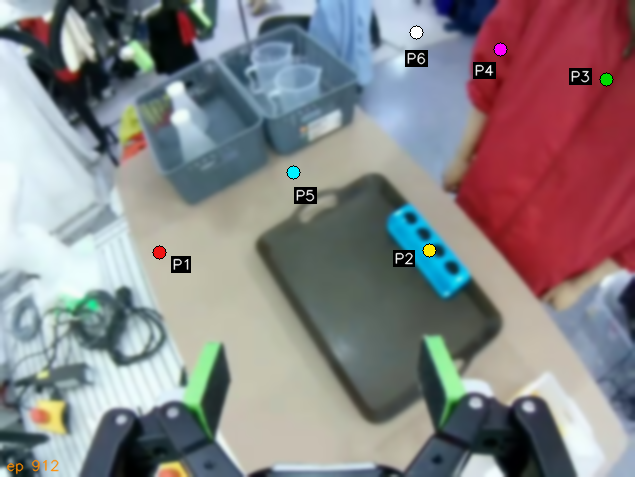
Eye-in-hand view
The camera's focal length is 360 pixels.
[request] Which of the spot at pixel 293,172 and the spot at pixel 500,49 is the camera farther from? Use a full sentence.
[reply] When the spot at pixel 293,172 and the spot at pixel 500,49 are compared by camera distance, the farther is the spot at pixel 293,172.
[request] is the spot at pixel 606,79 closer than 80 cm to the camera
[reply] yes
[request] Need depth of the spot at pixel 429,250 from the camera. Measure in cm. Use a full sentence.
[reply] The estimated depth of the spot at pixel 429,250 from the camera is 58.0 cm.
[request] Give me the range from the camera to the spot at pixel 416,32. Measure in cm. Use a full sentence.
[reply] The image puts the spot at pixel 416,32 at a depth of 247.6 cm.
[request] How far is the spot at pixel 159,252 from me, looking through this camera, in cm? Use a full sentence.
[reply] The scene depth at the spot at pixel 159,252 is 69.0 cm.
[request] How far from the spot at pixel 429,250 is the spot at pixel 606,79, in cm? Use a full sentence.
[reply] The spot at pixel 606,79 and the spot at pixel 429,250 sit about 40.0 cm from each other.
